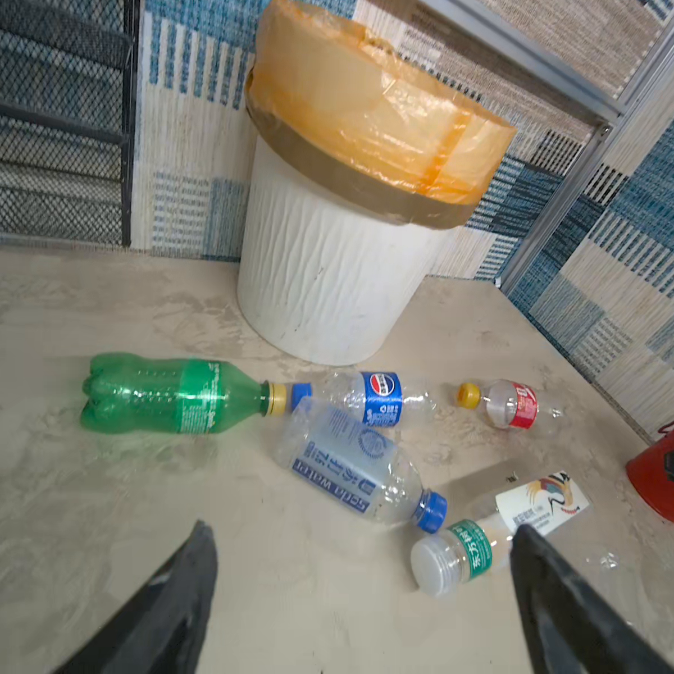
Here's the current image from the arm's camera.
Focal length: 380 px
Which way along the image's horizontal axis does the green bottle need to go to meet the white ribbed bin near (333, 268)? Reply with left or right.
Right.
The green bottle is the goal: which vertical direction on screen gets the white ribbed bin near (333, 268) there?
Down.
